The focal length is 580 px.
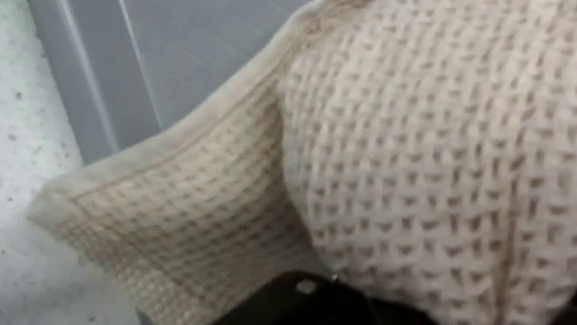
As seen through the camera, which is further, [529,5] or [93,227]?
[93,227]

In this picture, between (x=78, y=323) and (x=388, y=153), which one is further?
(x=78, y=323)

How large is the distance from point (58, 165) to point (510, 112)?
14.3 cm

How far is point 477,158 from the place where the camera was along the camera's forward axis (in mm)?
104

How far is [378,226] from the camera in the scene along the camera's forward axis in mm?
111

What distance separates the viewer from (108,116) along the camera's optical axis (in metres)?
0.166

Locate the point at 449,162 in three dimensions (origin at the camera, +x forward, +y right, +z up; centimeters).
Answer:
(10.5, 3.0, 0.0)

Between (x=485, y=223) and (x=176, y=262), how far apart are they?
97 millimetres

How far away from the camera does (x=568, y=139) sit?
10.0 cm

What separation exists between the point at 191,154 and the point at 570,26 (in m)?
0.097

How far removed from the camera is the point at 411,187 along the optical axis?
0.108 metres

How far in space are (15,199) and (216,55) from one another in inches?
3.24

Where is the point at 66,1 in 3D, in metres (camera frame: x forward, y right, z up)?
(0.163, -0.061, 0.044)

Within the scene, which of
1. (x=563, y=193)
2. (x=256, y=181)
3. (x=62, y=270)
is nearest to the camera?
(x=563, y=193)

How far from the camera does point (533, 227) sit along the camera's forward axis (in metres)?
0.102

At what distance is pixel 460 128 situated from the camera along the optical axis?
10.6 cm

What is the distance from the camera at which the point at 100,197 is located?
0.162m

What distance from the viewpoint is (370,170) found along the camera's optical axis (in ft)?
0.368

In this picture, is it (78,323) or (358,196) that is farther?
(78,323)

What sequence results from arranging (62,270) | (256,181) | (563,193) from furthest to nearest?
(62,270), (256,181), (563,193)

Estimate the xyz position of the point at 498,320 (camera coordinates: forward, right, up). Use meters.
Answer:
(0.104, 0.039, -0.029)

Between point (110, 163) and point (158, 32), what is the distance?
44mm

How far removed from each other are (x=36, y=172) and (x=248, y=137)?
78 mm
